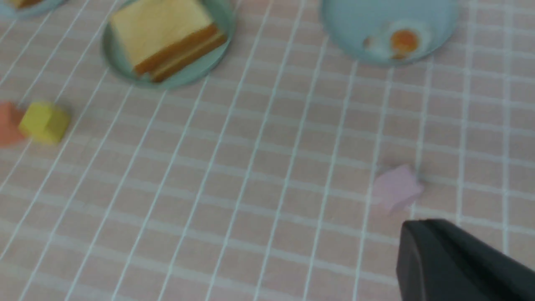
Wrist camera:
Grasp planning: width of the pink block at (398, 188)?
(a) 0.9 inches (b) 1.8 inches (c) 0.4 inches
b
Please tell me the depth of the top slice at (160, 26) as seen from the camera.
(a) 11.3 inches (b) 19.8 inches
b
For my depth test, please say which of the orange block at (11, 114) and the pink block at (398, 188) is the farther object.
(a) the orange block (b) the pink block
a
